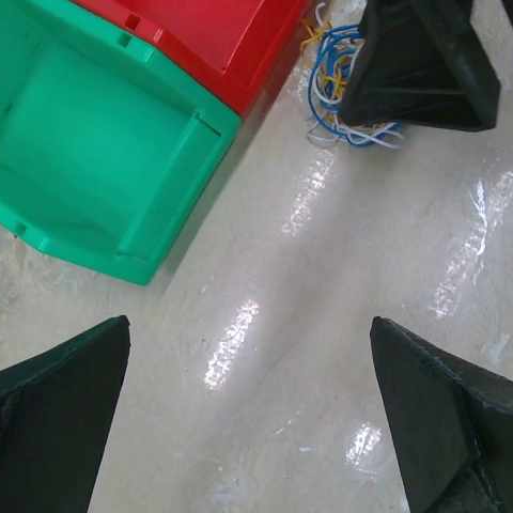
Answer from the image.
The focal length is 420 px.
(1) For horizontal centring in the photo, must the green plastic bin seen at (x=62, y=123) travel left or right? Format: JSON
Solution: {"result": "right"}
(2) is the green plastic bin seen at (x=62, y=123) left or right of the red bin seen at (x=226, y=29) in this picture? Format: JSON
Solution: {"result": "left"}
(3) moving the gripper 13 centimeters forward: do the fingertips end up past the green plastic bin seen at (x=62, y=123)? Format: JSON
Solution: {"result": false}
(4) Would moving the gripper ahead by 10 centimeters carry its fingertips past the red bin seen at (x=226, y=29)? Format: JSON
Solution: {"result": false}
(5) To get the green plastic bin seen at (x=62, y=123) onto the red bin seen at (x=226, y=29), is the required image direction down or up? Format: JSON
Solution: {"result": "up"}
